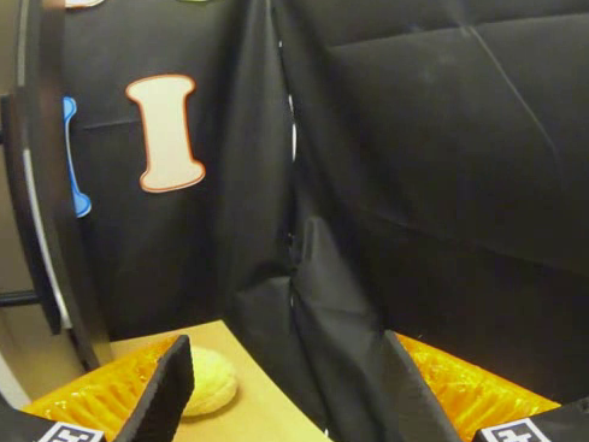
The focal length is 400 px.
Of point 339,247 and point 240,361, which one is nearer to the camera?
point 240,361

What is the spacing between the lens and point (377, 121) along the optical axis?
675mm

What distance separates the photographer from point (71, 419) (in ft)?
0.26

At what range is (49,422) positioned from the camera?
69 mm

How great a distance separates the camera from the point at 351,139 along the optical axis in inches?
30.49

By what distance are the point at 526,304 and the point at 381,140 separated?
41.8 cm

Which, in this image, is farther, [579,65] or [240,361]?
[240,361]

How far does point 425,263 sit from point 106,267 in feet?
2.27

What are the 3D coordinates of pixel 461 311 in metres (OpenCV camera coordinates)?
(0.300, 0.191, 0.635)

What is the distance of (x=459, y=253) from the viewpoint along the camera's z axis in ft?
1.99

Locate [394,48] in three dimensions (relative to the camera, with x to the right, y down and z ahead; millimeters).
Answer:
(175, -330, 583)

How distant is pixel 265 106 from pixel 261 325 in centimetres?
68.5

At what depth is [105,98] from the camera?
736 mm

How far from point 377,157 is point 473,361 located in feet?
1.60

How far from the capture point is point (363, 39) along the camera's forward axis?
0.64 metres

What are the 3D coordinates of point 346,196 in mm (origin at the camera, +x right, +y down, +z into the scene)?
(114, -59, 838)

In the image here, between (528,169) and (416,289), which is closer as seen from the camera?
(528,169)

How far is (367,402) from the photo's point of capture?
3.200 feet

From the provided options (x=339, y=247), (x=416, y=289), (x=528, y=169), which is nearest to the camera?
(x=528, y=169)

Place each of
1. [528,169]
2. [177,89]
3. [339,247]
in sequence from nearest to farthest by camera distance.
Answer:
[528,169] → [177,89] → [339,247]

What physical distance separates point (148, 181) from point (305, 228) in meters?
0.43

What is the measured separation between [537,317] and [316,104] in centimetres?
67.7

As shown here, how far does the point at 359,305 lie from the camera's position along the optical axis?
93.5 cm
